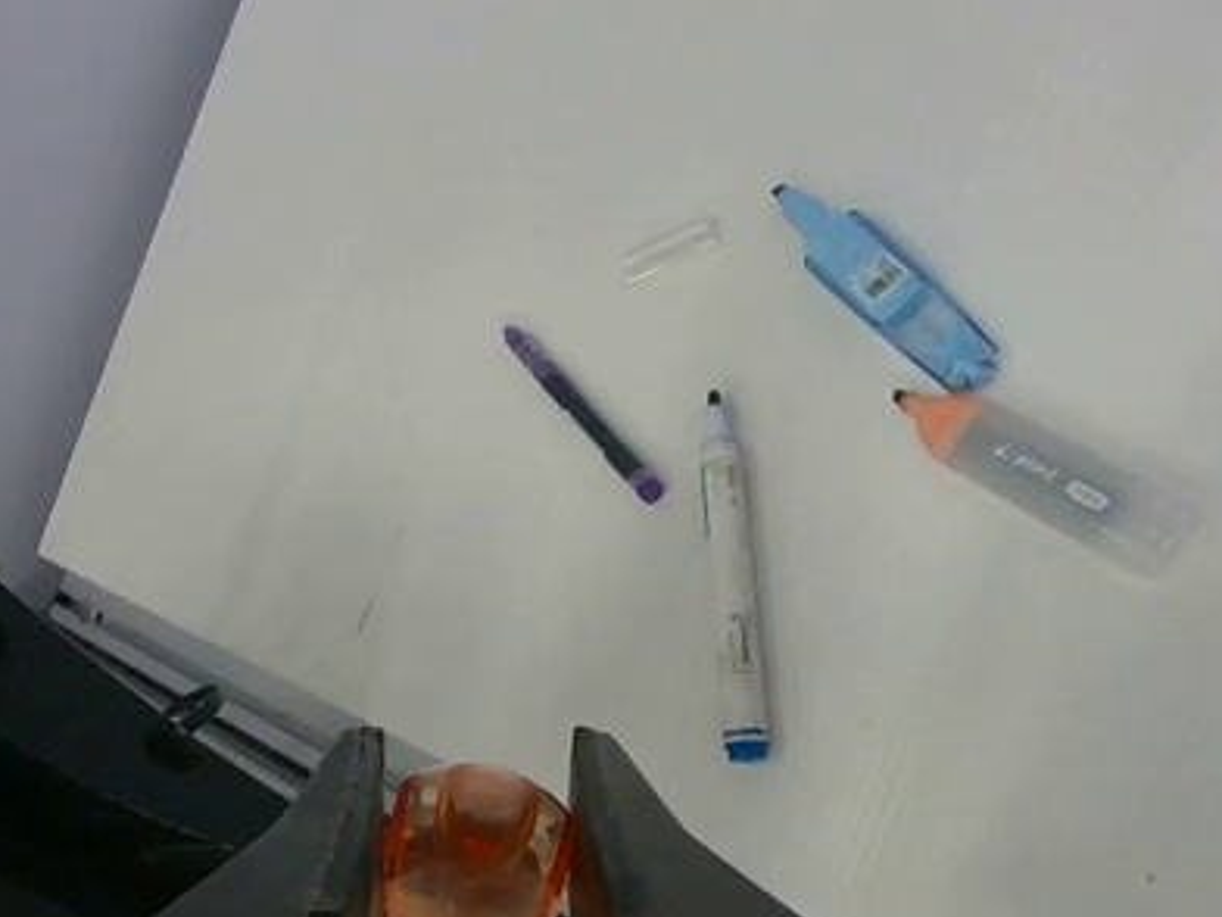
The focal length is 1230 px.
**Question:** From the camera's view, which way should the white pen at x=721, y=466 be slid if it is meant to get closer to the purple pen at x=528, y=350 sideways: left or right? Return JSON.
**Answer:** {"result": "left"}

**Question:** To correct an aim that landed on the purple pen at x=528, y=350 when the white pen at x=721, y=466 was the target, which way in the image should it move, right or left? Return JSON.
**Answer:** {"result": "right"}

